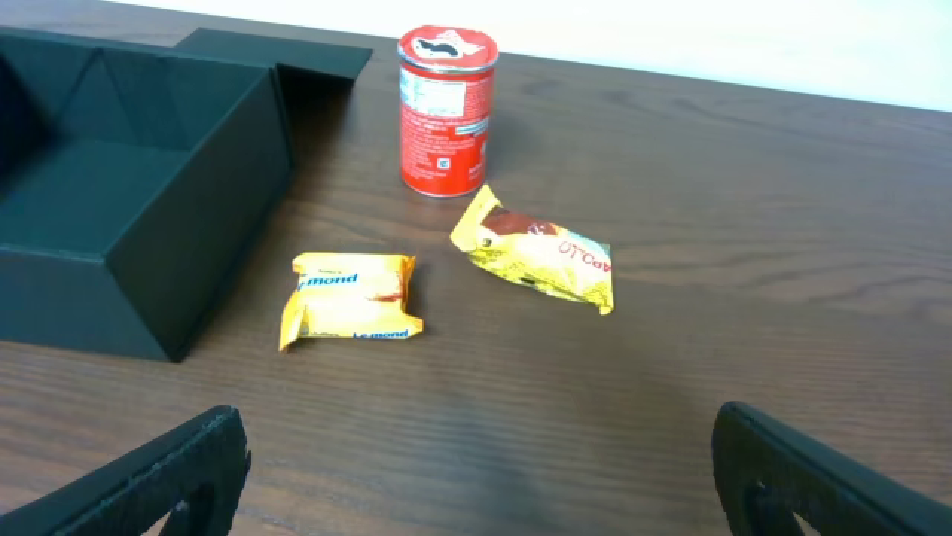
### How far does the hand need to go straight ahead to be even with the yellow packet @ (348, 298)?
15.8cm

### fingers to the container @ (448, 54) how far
27.5cm

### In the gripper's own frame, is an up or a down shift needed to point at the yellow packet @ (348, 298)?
down

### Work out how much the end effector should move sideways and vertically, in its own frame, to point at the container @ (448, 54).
1.7cm left, 6.6cm up

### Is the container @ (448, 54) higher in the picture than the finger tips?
yes

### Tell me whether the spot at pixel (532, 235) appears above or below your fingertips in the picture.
above

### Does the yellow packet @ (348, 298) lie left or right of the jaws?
left

